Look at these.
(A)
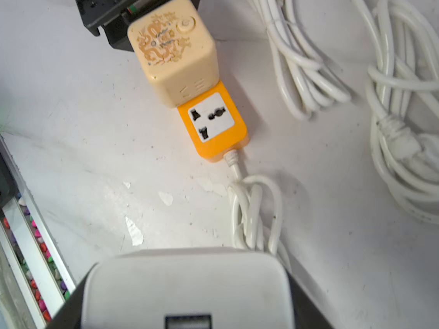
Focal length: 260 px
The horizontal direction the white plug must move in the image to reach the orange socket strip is left.
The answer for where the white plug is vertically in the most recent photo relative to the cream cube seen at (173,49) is down.
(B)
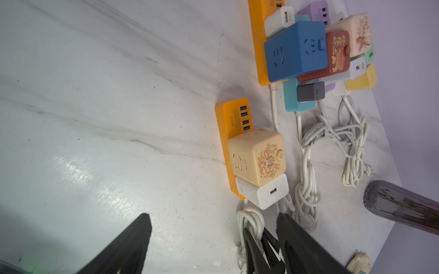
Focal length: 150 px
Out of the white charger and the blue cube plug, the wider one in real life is the blue cube plug.
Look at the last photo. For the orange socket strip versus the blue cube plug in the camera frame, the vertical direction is down.
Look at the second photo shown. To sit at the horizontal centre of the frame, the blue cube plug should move left.
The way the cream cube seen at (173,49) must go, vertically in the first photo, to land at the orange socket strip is down.
